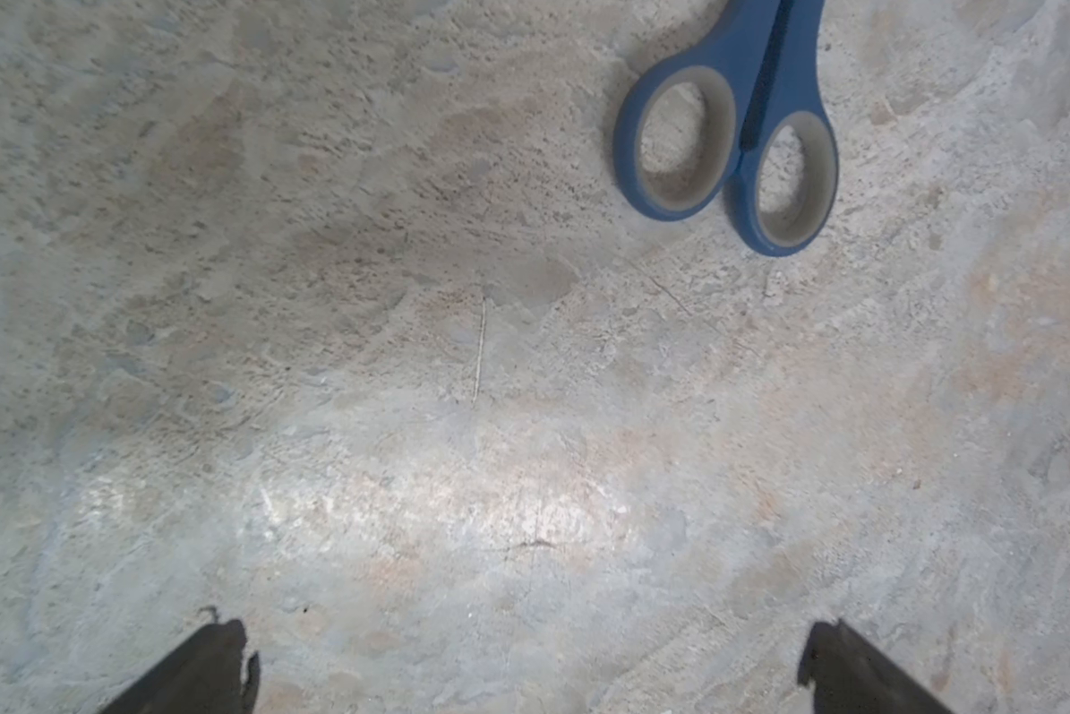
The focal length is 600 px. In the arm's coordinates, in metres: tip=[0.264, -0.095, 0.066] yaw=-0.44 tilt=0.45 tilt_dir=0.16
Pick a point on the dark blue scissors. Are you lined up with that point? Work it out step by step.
Dark blue scissors: pixel (747, 64)
Spot straight below the gripper: (446, 477)
Error right in the picture ≈ 0.072 m
Error up in the picture ≈ 0.090 m
Picture right, in the arm's axes = (cos(yaw), sin(yaw)) = (cos(-0.44), sin(-0.44)) = (0.905, -0.426)
Picture up, in the arm's axes = (-sin(yaw), cos(yaw)) = (0.426, 0.905)
Move = error right × picture right + error up × picture up = 0.072 × (0.905, -0.426) + 0.090 × (0.426, 0.905) = (0.103, 0.051) m
Target = tip + move = (0.264, -0.095) + (0.103, 0.051) = (0.367, -0.044) m
Distance to move = √(0.103² + 0.051²) = 0.115 m
Lined up (within 0.02 m)? 0.115 ≥ 0.02, so no
